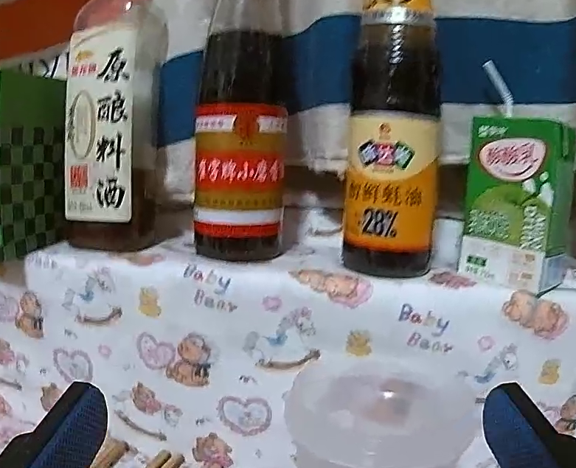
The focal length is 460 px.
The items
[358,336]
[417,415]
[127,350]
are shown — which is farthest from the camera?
[127,350]

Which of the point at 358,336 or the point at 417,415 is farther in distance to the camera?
the point at 358,336

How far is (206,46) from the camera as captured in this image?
0.289m

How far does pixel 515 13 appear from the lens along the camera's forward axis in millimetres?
273

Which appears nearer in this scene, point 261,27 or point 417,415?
point 417,415

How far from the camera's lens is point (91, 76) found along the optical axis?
0.287 metres

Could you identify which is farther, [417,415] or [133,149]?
[133,149]

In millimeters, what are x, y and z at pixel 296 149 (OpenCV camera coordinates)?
(7, -64, 341)

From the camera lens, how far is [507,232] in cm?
26.0

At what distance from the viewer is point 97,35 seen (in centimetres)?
28.0

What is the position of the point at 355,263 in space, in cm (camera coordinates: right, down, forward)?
(4.2, 1.8, 28.2)

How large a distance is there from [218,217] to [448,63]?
7.56 inches

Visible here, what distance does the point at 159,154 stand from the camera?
0.333 m

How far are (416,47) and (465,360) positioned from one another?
0.192m

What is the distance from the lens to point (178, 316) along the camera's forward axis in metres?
0.275

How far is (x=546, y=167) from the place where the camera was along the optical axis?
0.236 meters

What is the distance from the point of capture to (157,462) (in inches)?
11.11

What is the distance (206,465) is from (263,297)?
5.38 inches

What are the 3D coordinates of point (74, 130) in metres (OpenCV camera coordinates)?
(-0.154, -0.076, 0.296)

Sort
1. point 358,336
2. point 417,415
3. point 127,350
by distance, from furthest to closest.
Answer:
point 127,350
point 358,336
point 417,415

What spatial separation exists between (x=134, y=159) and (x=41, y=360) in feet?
0.547

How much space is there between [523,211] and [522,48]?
12.8 centimetres

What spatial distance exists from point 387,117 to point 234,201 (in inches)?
4.29
